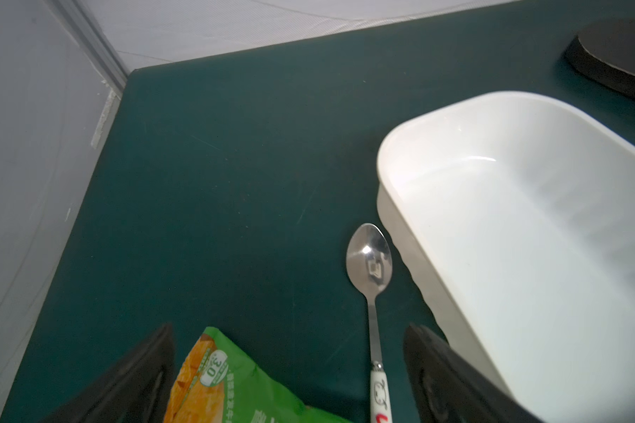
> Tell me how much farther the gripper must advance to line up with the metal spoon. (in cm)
Looks like 8.9 centimetres.
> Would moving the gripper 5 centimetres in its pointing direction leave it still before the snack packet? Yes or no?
No
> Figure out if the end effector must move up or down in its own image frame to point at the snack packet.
The answer is down.
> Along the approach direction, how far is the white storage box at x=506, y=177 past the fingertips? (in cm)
Around 15.4 centimetres forward.
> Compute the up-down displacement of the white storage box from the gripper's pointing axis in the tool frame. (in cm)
0.9 centimetres up relative to the gripper axis.
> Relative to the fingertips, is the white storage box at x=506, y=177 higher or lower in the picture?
In the picture, the white storage box at x=506, y=177 appears higher than the fingertips.
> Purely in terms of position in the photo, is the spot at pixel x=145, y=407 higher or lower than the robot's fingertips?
In the photo, the spot at pixel x=145, y=407 appears lower than the robot's fingertips.
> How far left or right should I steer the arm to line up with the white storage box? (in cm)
My estimate is 20.6 centimetres to the right.
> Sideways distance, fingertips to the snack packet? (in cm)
For the snack packet: 4.5 centimetres to the left.
